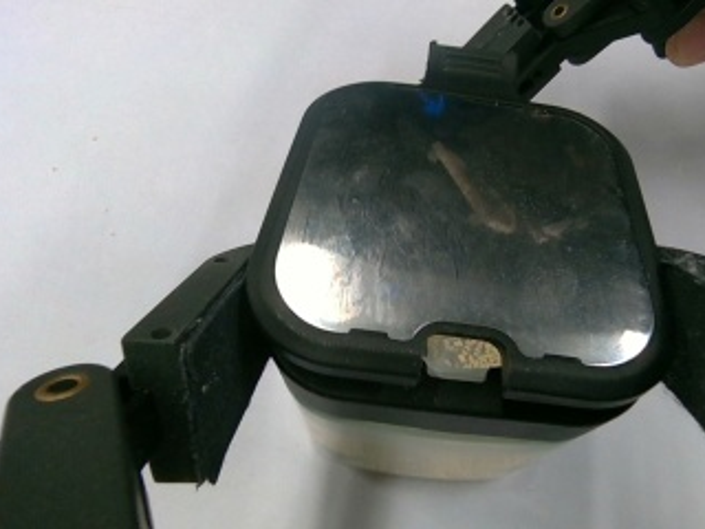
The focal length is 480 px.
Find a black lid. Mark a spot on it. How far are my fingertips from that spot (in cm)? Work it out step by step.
Where the fingertips would meet: pixel (450, 273), depth ≈ 11.2 cm
Black lid: pixel (454, 250), depth ≈ 8.3 cm
Ahead = object depth − fingertip depth = 8.3 − 11.2 = -2.9 cm
Right of the fingertips ≈ -0.2 cm
Down from the fingertips ≈ -0.4 cm
Distance = √(ahead² + right² + down²) = √((-2.9)² + (-0.2)² + (-0.4)²) = 2.9 cm
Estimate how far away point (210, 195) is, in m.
0.20
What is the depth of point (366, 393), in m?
0.08
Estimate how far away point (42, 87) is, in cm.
22.8
